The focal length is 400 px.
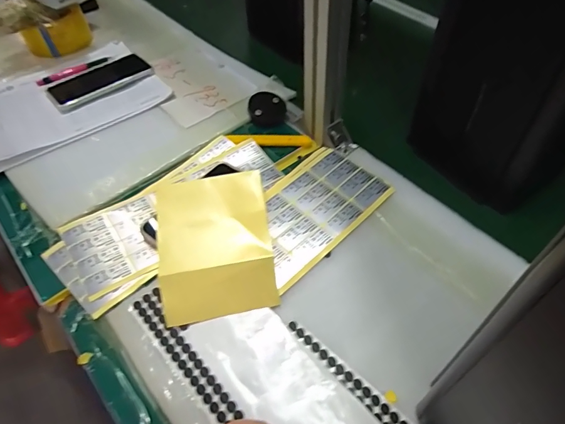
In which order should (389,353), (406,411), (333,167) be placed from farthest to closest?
1. (333,167)
2. (389,353)
3. (406,411)

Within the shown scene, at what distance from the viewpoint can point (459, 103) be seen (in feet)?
1.73

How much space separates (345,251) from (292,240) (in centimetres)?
6.6

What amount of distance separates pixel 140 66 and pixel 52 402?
40.80 inches

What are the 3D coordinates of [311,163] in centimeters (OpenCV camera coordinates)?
(4.3, -6.9, 56.3)

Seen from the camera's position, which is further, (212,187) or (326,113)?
(326,113)

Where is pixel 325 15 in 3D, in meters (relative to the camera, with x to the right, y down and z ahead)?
(0.051, -0.226, 0.454)

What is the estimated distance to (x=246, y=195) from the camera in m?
0.46

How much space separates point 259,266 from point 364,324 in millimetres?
130

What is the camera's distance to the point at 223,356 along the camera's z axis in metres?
0.40

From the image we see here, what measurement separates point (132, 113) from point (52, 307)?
315mm

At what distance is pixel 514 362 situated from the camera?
0.30 m

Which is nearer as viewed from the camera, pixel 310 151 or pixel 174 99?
pixel 310 151

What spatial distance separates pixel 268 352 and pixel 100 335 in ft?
0.59

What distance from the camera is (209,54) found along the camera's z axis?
0.73 m

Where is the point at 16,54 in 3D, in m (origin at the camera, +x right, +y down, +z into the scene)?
(-0.486, -0.289, 0.777)

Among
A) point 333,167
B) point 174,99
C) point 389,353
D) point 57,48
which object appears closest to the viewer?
point 389,353

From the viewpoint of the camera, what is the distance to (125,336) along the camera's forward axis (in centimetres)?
43.2

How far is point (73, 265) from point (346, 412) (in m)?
0.35

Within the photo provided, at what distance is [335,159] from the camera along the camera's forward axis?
0.56 metres

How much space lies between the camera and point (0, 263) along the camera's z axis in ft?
4.94

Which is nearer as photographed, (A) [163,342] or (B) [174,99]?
(A) [163,342]

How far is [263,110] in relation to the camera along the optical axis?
62.8 cm
